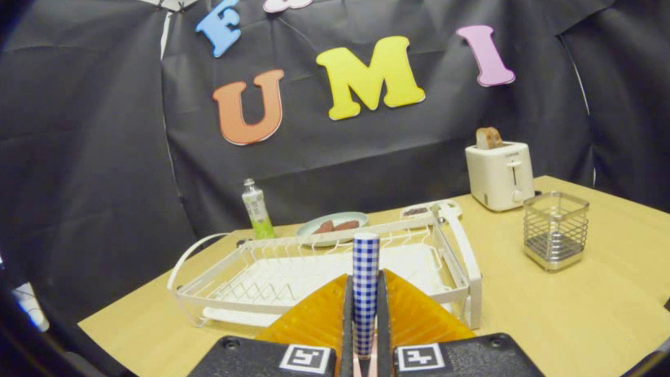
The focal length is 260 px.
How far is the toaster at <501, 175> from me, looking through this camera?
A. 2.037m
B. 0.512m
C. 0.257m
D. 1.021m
B
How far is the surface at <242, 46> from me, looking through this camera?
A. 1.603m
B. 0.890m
B
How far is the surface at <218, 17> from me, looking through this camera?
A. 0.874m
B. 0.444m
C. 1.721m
A
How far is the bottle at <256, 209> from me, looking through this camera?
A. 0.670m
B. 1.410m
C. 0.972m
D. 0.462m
A
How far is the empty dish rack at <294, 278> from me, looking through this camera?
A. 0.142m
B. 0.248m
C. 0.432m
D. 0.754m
C
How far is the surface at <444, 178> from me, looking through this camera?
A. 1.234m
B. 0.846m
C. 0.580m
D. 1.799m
B
